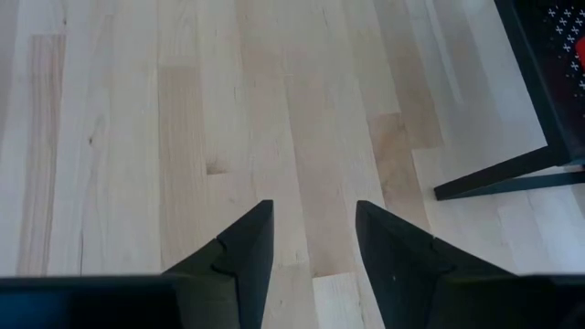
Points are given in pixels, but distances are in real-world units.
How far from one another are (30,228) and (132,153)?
0.352ft

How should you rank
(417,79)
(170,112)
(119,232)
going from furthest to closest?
1. (417,79)
2. (170,112)
3. (119,232)

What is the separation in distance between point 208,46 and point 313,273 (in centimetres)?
27.9

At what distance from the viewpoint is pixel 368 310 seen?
29.5cm

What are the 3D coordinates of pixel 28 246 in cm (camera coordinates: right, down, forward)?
(-23.4, 7.4, 26.3)

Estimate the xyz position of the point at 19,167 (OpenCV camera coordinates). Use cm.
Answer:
(-25.8, 0.4, 28.0)

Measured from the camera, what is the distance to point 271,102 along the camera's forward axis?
0.34 meters

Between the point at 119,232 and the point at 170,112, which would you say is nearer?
the point at 119,232

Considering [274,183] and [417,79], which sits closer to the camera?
[274,183]

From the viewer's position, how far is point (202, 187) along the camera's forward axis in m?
0.30

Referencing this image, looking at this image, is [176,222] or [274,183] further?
[274,183]

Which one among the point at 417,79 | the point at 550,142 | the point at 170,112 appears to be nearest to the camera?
the point at 550,142

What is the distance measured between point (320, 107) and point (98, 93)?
241mm

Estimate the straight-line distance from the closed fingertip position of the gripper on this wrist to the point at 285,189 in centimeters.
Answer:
20.7

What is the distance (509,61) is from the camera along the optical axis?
1.372 feet

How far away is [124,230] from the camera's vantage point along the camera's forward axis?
10.99 inches

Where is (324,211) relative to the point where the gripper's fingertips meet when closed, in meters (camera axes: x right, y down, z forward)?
(0.024, 0.032, 0.206)

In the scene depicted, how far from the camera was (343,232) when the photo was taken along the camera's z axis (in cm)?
31.3

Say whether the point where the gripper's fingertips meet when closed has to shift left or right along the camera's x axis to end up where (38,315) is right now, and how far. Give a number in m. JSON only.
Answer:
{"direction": "left", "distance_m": 0.041}

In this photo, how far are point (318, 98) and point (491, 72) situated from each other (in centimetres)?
25.5

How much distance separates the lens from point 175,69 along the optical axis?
13.07 inches

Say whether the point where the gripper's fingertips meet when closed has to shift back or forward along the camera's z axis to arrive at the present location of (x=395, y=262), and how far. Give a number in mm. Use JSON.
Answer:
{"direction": "back", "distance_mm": 32}

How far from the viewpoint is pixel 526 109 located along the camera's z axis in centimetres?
39.9

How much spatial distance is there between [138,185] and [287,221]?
15.3 cm

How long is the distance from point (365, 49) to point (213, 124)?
0.22 m

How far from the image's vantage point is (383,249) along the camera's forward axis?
0.08 metres

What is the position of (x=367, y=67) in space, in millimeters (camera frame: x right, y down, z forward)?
(97, -122, 376)
